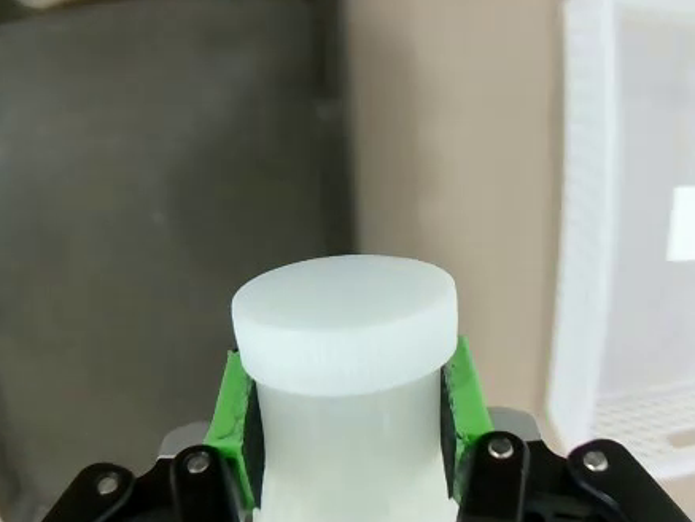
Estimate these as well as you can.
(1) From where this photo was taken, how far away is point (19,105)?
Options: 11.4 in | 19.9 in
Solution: 11.4 in
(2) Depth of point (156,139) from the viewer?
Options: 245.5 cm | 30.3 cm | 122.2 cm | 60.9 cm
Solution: 30.3 cm
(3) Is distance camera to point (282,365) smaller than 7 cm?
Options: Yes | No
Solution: No
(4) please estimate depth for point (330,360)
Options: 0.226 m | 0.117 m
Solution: 0.117 m
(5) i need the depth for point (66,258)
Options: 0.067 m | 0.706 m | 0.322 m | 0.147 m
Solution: 0.322 m
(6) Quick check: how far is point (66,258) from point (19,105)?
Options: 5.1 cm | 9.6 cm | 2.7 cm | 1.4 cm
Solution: 9.6 cm
